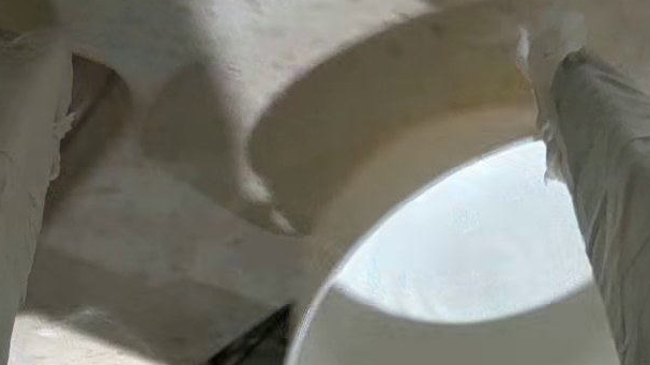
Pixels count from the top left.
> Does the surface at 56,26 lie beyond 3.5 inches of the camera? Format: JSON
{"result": true}
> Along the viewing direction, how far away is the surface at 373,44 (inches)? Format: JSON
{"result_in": 6.0}
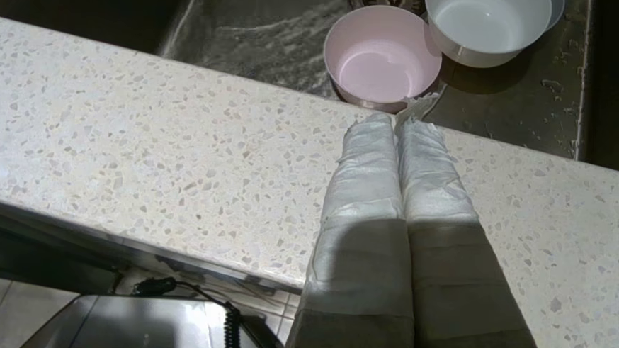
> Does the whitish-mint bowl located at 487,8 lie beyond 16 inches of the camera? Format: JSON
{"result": true}
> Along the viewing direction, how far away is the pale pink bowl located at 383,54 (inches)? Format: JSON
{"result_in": 20.8}
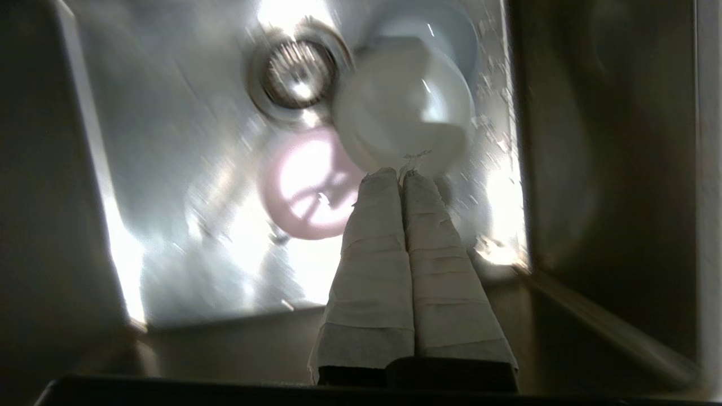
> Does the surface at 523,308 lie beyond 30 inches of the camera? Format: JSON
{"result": false}
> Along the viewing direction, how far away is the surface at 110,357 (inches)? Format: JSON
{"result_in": 14.7}
